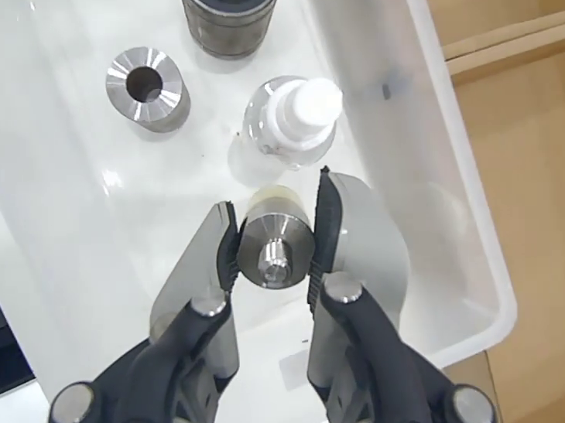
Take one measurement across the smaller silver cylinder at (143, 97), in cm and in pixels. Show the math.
Physical span: about 3.7 cm
Opposite edges: (130, 119), (169, 58)
Span in pixels = sqrt((169 - 130)^2 + (119 - 58)^2) = 72 px
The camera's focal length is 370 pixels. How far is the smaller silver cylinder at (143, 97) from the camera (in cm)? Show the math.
Distance = focal length * physical span / span in pixels = 370 * 3.7 / 72 = 19.0 cm
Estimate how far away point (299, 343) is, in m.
0.257
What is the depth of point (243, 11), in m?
0.172
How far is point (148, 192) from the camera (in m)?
0.237
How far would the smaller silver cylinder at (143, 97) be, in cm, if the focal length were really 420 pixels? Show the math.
Distance = focal length * physical span / span in pixels = 420 * 3.7 / 72 = 21.6 cm
